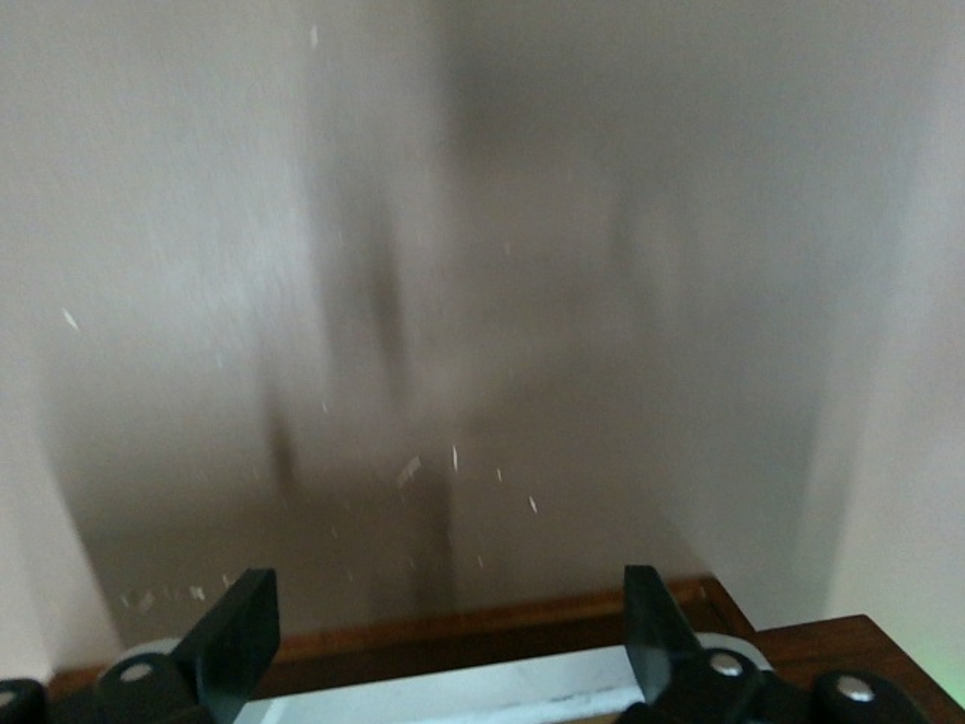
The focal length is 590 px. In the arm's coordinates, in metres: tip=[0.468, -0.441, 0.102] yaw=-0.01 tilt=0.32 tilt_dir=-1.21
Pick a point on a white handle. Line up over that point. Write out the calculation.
White handle: pixel (453, 697)
Going straight down, the gripper lands at: (434, 417)
Error right in the picture ≈ 0.000 m
Error up in the picture ≈ -0.094 m
Picture right, in the arm's axes = (cos(yaw), sin(yaw)) = (cos(-0.01), sin(-0.01)) = (1.000, -0.010)
Picture up, in the arm's axes = (-sin(yaw), cos(yaw)) = (0.010, 1.000)
Move = error right × picture right + error up × picture up = 0.000 × (1.000, -0.010) + (-0.094) × (0.010, 1.000) = (-0.001, -0.094) m
New position = tip + move = (0.468, -0.441) + (-0.001, -0.094) = (0.467, -0.535) m
Length of the move = √((-0.001)² + (-0.094)²) = 0.094 m
Lined up already (within 0.02 m)? 0.094 ≥ 0.02, so no
